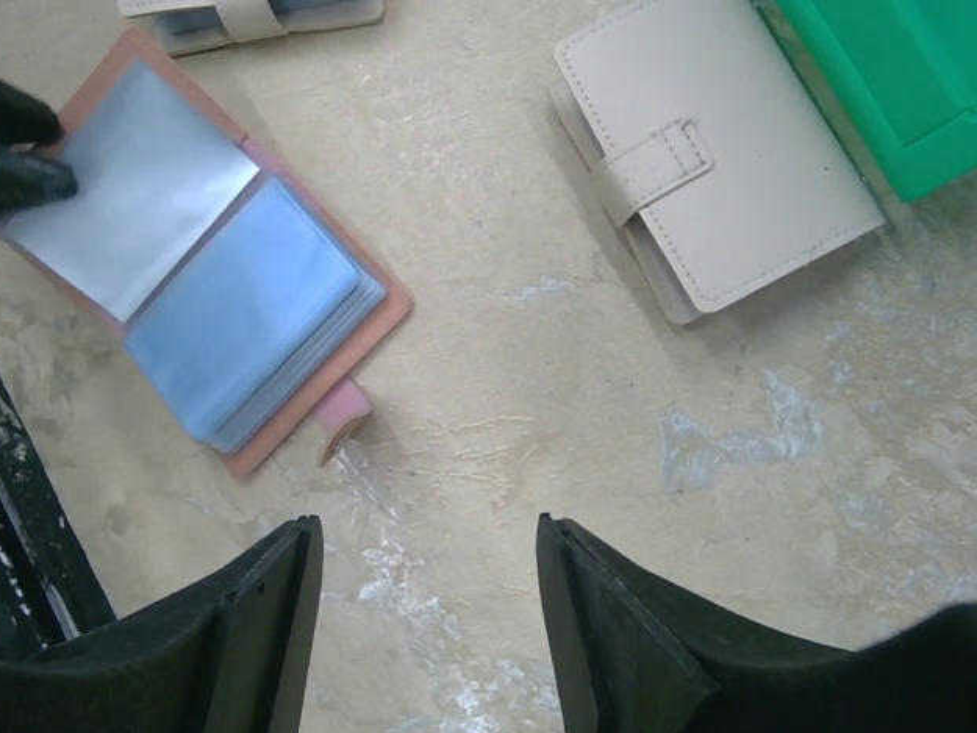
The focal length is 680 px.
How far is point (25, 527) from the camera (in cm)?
31.2
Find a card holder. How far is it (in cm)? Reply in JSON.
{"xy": [727, 188], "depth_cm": 21.8}
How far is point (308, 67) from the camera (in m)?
0.285
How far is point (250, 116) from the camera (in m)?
0.290
